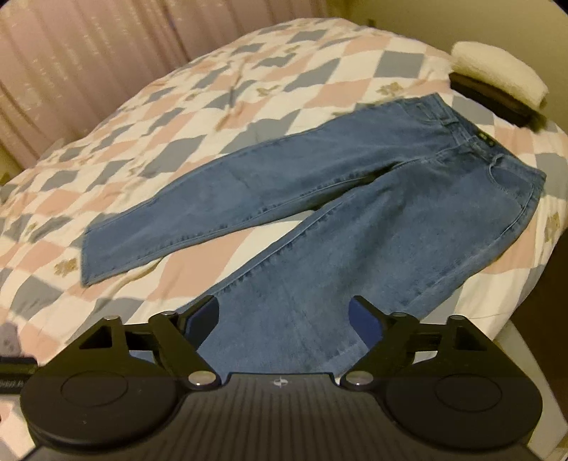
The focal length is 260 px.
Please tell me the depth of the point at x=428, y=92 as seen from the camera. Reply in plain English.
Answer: The depth is 0.555 meters.
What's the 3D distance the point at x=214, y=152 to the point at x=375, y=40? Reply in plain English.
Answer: Around 0.668 meters, point to point.
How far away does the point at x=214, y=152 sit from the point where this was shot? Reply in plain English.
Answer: Around 0.574 meters.
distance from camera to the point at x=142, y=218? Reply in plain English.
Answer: Roughly 0.529 meters.
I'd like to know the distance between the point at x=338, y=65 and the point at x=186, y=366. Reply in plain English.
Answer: Just about 0.839 meters.
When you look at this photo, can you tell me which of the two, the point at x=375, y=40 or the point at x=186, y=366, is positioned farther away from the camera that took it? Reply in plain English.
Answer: That would be the point at x=375, y=40.
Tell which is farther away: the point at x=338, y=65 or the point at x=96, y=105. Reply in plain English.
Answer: The point at x=96, y=105 is deeper.
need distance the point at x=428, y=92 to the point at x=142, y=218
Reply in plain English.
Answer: I'd say 0.791 meters.
